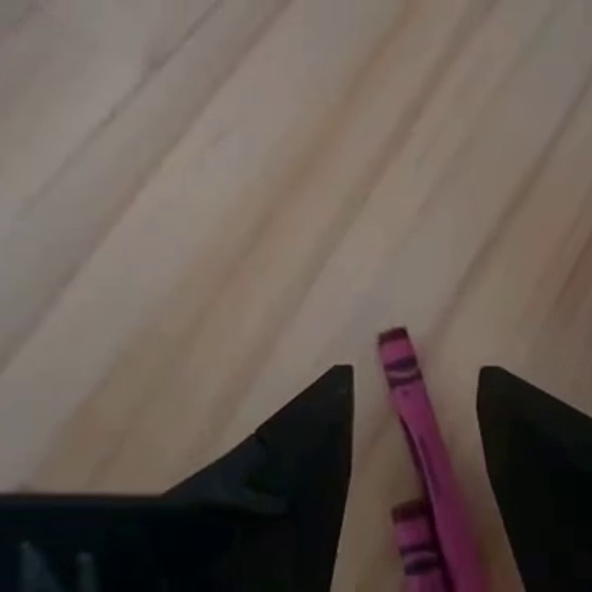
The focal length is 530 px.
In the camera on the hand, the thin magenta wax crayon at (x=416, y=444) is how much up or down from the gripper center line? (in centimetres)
Jog 2.1 centimeters down.
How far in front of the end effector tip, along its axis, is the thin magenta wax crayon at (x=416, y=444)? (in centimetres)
The thin magenta wax crayon at (x=416, y=444): 1.3 centimeters.
